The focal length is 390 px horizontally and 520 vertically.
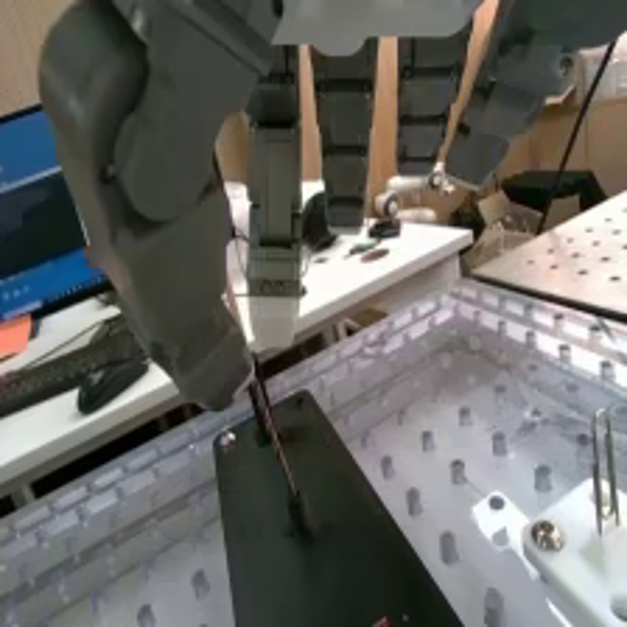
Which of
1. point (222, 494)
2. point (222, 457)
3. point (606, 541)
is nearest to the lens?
point (606, 541)

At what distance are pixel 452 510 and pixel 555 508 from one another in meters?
0.040

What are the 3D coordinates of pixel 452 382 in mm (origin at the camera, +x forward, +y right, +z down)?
(242, 85, 33)

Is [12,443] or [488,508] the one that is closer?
[488,508]

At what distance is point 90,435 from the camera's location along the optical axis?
1.769 ft

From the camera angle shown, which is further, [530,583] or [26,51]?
[26,51]

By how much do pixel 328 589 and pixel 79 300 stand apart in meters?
0.899

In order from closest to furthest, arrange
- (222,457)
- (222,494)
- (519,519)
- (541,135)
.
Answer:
(519,519), (222,494), (222,457), (541,135)

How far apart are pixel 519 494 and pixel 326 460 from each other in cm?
9.2

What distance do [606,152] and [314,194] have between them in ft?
7.550

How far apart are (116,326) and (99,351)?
0.153 m

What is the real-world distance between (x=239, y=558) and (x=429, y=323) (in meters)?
0.207

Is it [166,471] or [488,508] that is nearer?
[488,508]

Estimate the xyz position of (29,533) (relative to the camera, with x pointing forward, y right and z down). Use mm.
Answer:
(249, -188, 109)

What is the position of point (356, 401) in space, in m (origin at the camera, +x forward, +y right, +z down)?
(0.257, 0.026, 0.045)

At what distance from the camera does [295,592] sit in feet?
0.485

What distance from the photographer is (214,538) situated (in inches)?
7.75

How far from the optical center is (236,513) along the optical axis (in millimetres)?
192

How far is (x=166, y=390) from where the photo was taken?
1.860 feet

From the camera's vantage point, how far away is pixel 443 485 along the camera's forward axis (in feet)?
0.586

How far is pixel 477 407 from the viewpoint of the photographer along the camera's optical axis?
8.48 inches

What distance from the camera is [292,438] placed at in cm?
23.0

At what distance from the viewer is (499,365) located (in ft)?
0.790
